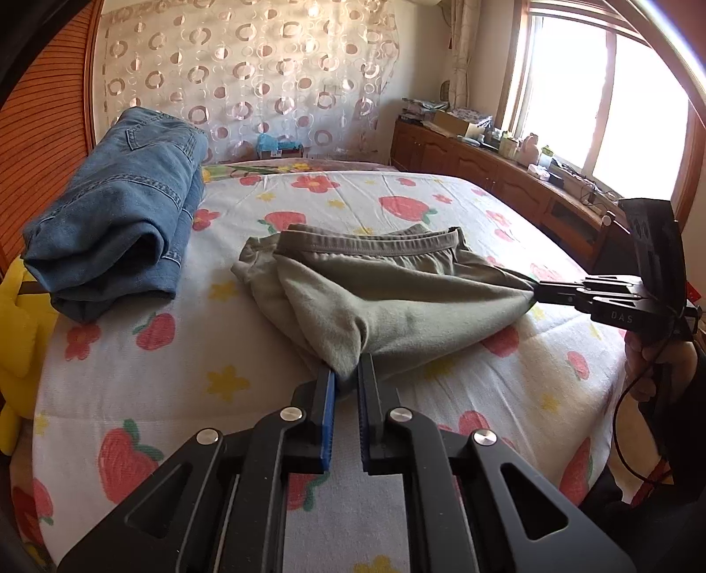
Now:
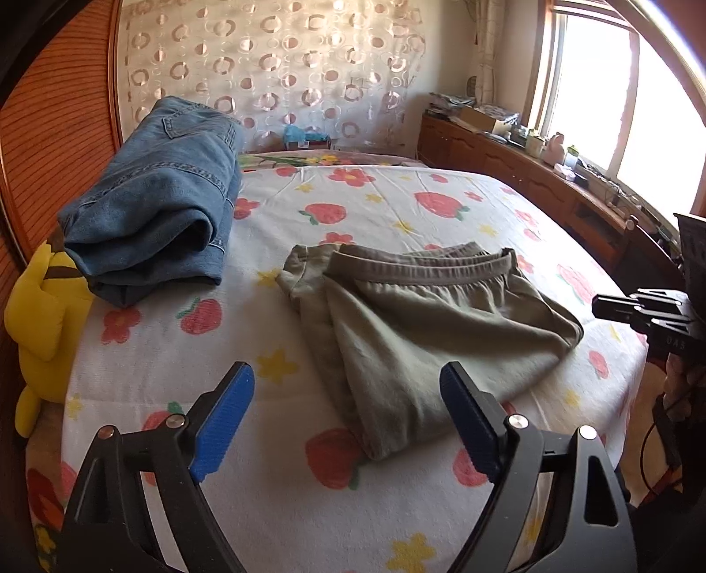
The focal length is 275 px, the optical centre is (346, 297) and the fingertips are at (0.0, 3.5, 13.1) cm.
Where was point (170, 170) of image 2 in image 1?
[123, 183]
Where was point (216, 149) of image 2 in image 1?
[172, 160]
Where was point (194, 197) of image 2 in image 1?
[144, 210]
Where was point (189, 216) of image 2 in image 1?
[137, 230]
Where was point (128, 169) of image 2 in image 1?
[87, 183]
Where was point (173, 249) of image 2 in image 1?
[125, 264]
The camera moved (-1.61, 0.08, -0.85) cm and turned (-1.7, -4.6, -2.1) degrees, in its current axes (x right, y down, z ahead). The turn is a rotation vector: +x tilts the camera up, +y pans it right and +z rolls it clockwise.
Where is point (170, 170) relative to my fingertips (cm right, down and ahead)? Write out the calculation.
In image 1: (123, 183)
Lens distortion: too large to triangulate
Estimated depth ≈ 14.0 cm
Right of the camera ≈ -11.8 cm
Down from the camera ≈ -8.5 cm
Offset = (right, down, depth) - fingertips = (-11.8, -8.5, 14.0) - (0.0, 3.5, 13.1) = (-11.8, -12.0, 0.9) cm
If I closed now, would that point be between the fingertips? no
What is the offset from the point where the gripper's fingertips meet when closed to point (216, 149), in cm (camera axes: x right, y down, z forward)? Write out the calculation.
In image 1: (172, 160)
Lens distortion: too large to triangulate
Estimated depth ≈ 19.3 cm
Right of the camera ≈ -11.3 cm
Down from the camera ≈ -12.9 cm
Offset = (right, down, depth) - fingertips = (-11.3, -12.9, 19.3) - (0.0, 3.5, 13.1) = (-11.3, -16.4, 6.2) cm
If I closed now, would that point be between the fingertips? no
